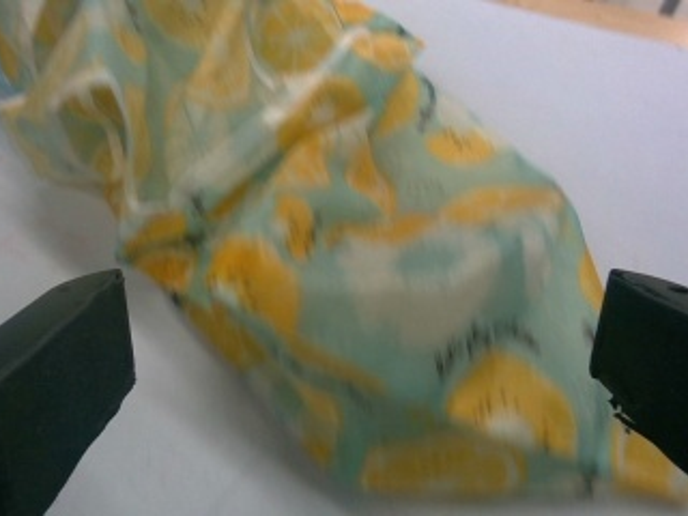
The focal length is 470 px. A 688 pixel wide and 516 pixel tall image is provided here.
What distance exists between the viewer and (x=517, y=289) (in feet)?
0.542

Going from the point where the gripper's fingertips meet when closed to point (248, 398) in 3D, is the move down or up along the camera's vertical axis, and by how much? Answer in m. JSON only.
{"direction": "down", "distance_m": 0.052}

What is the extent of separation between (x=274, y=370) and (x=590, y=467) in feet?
0.370

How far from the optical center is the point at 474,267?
0.162 metres

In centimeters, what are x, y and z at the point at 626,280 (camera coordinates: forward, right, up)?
(8.6, 5.0, -0.4)

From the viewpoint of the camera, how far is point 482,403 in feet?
0.513

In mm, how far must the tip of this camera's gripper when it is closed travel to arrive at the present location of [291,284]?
57

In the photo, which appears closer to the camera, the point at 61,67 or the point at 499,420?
the point at 499,420

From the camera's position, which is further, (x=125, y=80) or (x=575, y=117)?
(x=575, y=117)

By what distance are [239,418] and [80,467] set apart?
0.063 meters

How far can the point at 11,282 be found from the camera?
230 millimetres

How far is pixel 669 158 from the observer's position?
0.941 ft

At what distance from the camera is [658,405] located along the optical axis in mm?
79

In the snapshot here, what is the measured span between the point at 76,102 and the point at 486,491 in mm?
231

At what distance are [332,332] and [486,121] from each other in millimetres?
212

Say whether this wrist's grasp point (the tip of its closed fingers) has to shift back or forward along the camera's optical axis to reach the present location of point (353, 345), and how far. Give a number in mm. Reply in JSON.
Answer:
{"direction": "forward", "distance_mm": 44}

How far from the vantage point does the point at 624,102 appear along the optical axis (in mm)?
322

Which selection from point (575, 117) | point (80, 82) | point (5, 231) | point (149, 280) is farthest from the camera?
point (575, 117)

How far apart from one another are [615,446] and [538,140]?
191 mm

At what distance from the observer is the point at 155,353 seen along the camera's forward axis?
0.205m

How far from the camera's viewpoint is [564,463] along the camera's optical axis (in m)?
0.158

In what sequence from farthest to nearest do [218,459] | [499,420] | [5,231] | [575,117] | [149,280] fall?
1. [575,117]
2. [5,231]
3. [149,280]
4. [218,459]
5. [499,420]

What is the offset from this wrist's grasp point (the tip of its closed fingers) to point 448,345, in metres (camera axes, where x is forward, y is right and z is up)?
(0.047, 0.032, -0.023)

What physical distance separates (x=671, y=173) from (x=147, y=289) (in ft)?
0.978

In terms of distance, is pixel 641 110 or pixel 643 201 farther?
pixel 641 110

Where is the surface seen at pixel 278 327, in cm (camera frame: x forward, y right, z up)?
(16.1, -2.3, -2.4)

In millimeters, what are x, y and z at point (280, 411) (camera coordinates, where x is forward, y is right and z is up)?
(179, -25, -59)
